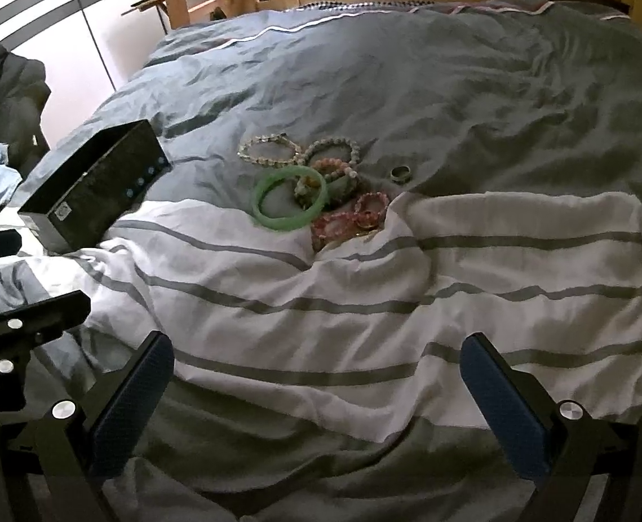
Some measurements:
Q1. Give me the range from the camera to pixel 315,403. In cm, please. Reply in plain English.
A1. In this image, the depth of pixel 315,403 is roughly 21.4 centimetres.

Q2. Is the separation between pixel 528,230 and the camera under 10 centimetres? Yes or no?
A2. no

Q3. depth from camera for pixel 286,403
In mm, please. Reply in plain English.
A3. From where the picture was taken, pixel 286,403 is about 214 millimetres away.

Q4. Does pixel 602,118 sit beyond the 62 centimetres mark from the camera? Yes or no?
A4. no

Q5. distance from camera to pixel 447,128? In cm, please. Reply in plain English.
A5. Pixel 447,128 is at a depth of 34.6 centimetres.

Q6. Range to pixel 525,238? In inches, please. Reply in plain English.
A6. The range from the camera to pixel 525,238 is 9.6 inches.

